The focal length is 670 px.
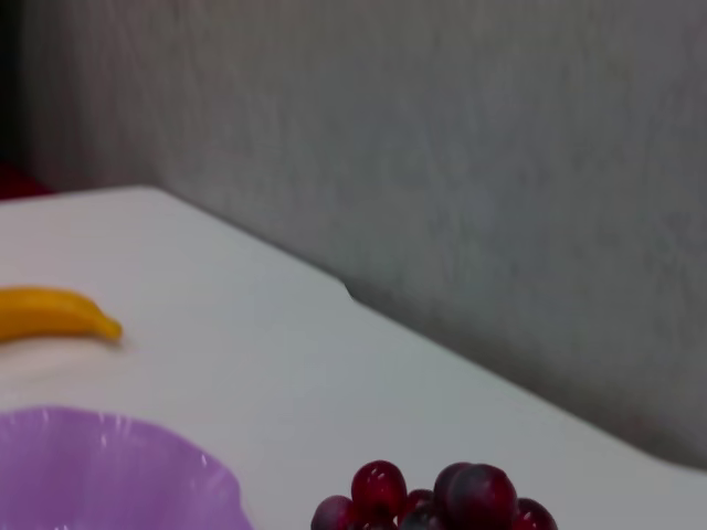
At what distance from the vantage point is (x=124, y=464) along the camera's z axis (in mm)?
362

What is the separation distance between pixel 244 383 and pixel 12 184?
1.03 metres

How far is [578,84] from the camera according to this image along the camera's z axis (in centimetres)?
50.8

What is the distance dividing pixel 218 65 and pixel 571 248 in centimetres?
50.3

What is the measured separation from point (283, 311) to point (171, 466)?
31.0 centimetres

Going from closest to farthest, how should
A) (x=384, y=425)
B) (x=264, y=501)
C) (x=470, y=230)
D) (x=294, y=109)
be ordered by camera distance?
(x=264, y=501), (x=384, y=425), (x=470, y=230), (x=294, y=109)

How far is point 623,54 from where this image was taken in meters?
0.48

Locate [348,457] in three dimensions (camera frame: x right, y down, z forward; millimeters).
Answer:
(-9, 132, 462)

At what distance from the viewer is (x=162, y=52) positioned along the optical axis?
908 millimetres

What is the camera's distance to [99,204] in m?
0.89

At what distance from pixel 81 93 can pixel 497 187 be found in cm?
82.2

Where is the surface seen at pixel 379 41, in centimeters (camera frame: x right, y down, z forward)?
(1.8, -21.3, 63.6)

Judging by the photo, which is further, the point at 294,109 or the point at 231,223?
the point at 231,223

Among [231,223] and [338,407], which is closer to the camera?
[338,407]

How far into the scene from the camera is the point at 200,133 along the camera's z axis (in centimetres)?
87.8

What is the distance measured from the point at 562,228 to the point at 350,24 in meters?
0.29

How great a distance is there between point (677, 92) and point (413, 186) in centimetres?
24.6

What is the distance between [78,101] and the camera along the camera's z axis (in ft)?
3.70

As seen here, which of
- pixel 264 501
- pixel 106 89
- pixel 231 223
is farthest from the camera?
pixel 106 89

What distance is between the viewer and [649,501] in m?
0.46

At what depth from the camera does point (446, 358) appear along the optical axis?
612mm

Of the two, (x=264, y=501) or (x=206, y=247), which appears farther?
(x=206, y=247)

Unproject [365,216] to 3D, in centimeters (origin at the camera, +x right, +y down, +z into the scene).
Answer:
(0.4, -5.1, 69.1)
